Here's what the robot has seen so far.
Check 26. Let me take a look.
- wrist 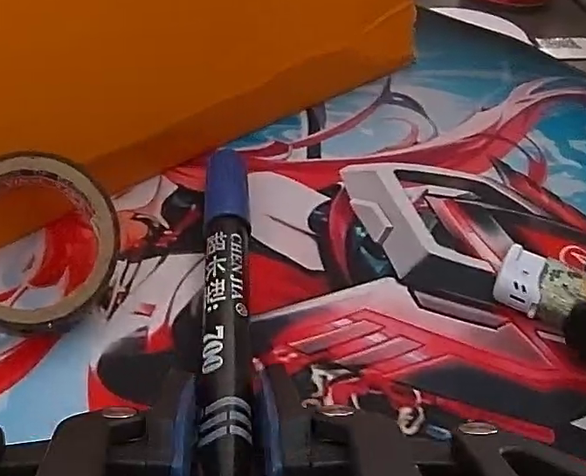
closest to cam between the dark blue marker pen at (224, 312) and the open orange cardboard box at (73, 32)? the dark blue marker pen
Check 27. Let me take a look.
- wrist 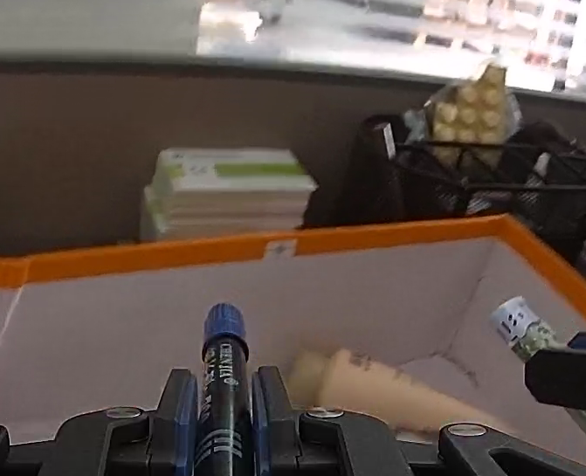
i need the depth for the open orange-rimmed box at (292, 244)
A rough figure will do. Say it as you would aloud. thirty centimetres
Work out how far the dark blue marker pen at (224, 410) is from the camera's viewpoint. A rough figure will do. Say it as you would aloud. twelve centimetres
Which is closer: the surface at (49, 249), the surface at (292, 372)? the surface at (292, 372)
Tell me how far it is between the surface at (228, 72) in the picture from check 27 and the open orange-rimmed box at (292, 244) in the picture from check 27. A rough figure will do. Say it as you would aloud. seventeen centimetres
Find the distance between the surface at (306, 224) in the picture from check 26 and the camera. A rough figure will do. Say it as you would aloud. twenty-three centimetres
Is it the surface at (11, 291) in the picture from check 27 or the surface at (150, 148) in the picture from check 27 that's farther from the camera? the surface at (150, 148) in the picture from check 27
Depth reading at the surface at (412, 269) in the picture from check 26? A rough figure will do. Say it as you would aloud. twenty-one centimetres
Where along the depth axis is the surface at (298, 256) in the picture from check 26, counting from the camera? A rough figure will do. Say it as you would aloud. twenty-two centimetres
